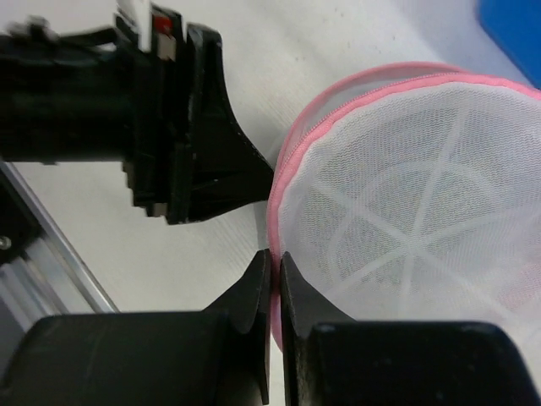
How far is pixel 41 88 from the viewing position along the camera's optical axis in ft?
0.457

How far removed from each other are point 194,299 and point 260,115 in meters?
0.185

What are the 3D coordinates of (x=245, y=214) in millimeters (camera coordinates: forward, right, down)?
(312, -30, 6)

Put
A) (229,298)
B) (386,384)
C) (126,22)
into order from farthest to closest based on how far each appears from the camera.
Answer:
(126,22) > (229,298) > (386,384)

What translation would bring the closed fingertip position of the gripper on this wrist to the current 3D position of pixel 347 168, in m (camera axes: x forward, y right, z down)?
(0.002, 0.034, -0.036)

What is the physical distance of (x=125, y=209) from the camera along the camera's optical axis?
0.329m

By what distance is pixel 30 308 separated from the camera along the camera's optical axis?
33.6cm

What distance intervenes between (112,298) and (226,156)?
227 mm

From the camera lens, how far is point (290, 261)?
0.129 meters

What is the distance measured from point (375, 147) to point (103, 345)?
0.137 meters

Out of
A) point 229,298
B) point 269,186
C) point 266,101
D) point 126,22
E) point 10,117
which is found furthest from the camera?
point 266,101

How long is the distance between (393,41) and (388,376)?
0.332 m

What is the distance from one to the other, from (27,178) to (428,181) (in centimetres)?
38.3

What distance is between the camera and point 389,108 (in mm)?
139

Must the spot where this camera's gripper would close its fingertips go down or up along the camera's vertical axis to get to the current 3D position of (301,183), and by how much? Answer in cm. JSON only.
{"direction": "up", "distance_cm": 2.9}

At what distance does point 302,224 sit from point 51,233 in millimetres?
302

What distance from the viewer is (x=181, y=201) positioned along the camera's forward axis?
17.6cm

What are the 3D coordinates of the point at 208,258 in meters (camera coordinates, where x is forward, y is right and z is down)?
(0.316, -0.065, 0.047)

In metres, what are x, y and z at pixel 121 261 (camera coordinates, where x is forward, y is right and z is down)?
(0.327, -0.154, 0.053)

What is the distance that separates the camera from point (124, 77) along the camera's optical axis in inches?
5.93

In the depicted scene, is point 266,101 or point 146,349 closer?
point 146,349

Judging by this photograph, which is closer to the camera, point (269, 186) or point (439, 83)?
point (439, 83)

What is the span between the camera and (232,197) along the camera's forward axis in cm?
21.1

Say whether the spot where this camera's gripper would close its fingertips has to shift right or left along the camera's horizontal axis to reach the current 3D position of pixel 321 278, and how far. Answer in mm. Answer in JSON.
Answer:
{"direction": "right", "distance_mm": 24}

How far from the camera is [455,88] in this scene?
138mm

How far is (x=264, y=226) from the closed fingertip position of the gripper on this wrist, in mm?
160

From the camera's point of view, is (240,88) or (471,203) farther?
(240,88)
